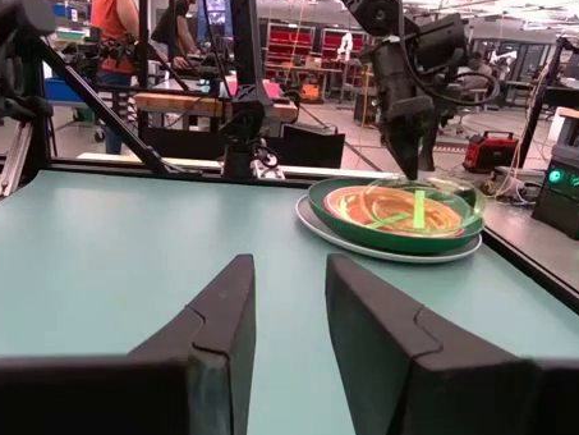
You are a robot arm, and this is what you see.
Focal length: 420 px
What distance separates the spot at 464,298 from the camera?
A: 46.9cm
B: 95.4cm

A: 46.9cm

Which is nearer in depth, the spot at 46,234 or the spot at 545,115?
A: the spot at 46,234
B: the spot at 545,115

A: the spot at 46,234

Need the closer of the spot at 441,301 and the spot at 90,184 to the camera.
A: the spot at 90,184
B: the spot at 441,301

B: the spot at 441,301

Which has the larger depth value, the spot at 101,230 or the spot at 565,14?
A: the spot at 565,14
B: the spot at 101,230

A: the spot at 565,14

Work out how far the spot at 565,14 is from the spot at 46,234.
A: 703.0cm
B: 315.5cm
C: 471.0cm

C: 471.0cm

